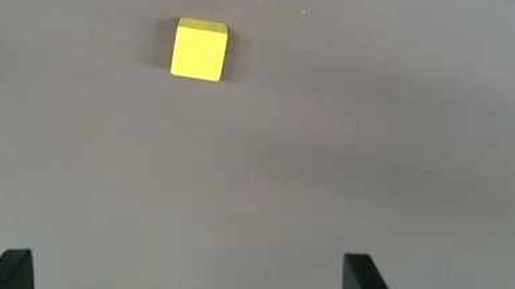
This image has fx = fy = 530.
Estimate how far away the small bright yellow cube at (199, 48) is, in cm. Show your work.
Physical size ≈ 4.8 cm
Opposite edges: (175, 45), (224, 53)
Size in pixels = √((224 - 175)² + (53 - 45)²) = 50 px
Depth = focal length · physical size / size in pixels = 530 · 4.8 / 50 = 50.9 cm
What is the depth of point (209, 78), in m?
0.525
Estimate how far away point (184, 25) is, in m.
0.526
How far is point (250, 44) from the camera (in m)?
0.566
